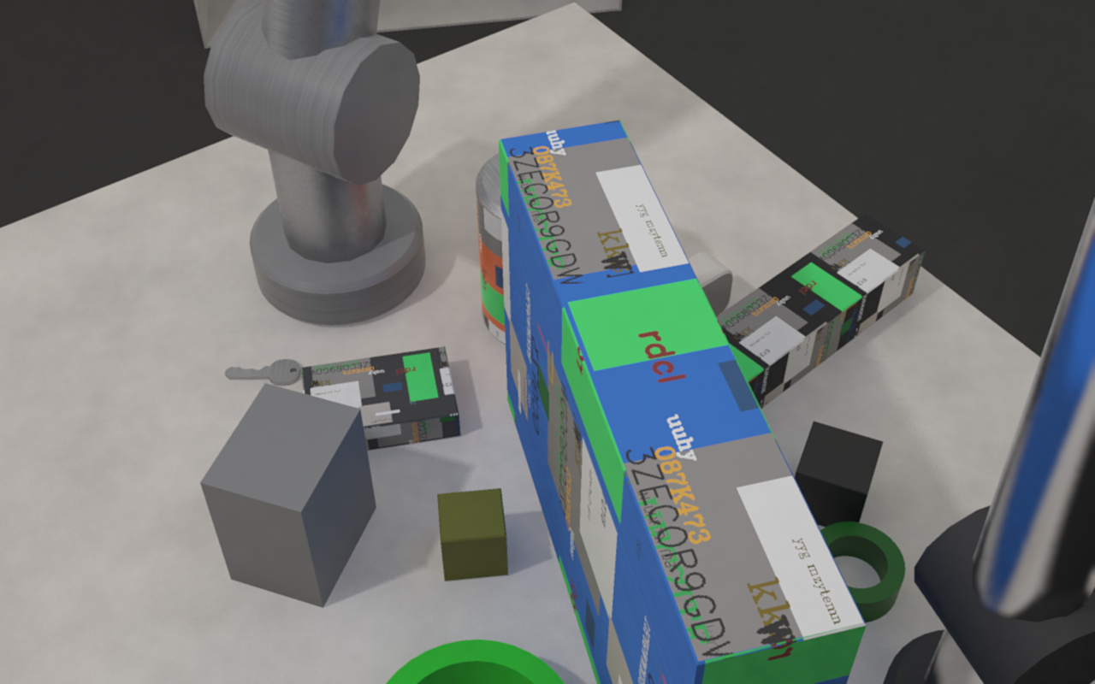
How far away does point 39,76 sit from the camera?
248.2cm

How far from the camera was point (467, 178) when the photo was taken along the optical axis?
35.68 inches

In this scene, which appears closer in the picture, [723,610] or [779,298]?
[723,610]

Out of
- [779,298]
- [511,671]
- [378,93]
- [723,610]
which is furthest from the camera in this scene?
[779,298]

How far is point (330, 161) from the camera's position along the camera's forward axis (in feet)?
2.33

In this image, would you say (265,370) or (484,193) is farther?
(265,370)

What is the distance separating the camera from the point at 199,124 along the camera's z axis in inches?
93.71

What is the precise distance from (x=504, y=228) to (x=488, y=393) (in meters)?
0.14

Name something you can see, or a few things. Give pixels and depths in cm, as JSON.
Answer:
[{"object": "block", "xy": [291, 493], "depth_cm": 61.7}]

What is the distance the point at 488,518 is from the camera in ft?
2.18

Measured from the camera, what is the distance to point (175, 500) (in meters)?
0.72

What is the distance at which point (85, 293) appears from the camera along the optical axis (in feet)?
2.72

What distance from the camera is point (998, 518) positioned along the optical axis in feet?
1.60

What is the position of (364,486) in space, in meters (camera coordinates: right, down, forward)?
(-0.096, 0.076, 0.686)

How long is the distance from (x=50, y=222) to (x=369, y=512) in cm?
33.8

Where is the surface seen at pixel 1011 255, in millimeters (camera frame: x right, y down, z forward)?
(761, -142, 2141)

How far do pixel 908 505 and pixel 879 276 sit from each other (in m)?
0.15

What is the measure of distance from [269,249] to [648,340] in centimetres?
34.9
